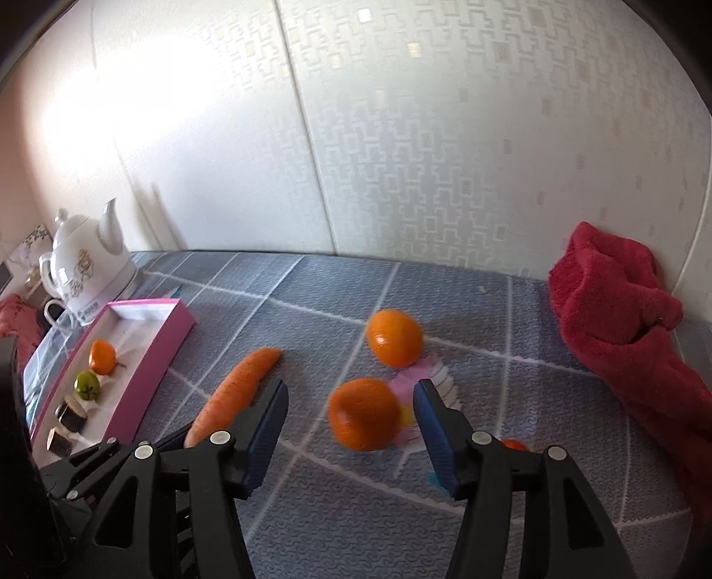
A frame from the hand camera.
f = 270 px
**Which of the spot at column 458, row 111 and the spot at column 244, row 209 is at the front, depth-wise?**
Going with the spot at column 458, row 111.

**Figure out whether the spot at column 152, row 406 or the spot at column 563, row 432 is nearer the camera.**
The spot at column 563, row 432 is closest.

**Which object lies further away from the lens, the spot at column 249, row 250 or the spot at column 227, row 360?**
Probably the spot at column 249, row 250.

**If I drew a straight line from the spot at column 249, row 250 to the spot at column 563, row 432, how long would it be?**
Around 38.4 cm.

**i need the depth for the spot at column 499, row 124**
Around 14.0 cm.

